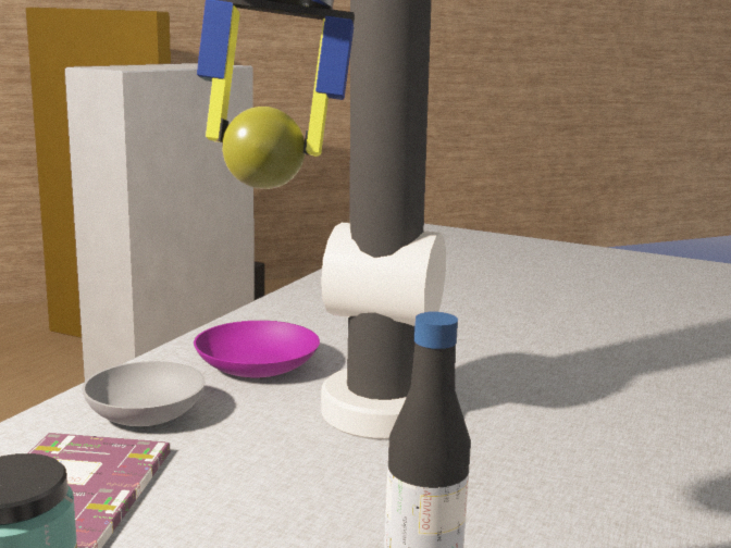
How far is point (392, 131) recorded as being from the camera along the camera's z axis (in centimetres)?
84.9

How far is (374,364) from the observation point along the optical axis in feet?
3.048

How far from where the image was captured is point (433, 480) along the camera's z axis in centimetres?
60.3

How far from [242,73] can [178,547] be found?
6.626 ft

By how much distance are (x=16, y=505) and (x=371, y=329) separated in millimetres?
443

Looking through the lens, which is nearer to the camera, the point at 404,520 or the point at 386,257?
the point at 404,520

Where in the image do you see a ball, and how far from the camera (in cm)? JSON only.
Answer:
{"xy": [263, 148], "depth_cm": 56.9}

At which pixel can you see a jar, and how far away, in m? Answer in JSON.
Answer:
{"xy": [12, 505], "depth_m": 0.548}

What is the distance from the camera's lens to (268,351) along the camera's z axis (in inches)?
45.45

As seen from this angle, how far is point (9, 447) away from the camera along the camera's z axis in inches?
34.91

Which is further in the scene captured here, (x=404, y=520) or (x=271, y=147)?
(x=404, y=520)

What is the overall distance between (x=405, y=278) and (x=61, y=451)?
1.256ft

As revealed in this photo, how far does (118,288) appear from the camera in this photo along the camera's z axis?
2.270m

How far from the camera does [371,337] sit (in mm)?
922

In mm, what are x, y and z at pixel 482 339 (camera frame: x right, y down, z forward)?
(169, 95, 1236)

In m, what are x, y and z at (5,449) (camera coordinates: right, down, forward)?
(-0.365, 0.179, 0.882)

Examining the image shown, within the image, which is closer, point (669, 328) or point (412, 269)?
point (412, 269)

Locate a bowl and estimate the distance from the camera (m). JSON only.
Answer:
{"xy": [256, 347], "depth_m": 1.160}

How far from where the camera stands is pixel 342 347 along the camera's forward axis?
119.0 centimetres

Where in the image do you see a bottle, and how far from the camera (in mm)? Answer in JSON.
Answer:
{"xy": [429, 447], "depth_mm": 599}

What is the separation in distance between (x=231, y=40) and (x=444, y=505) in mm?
355
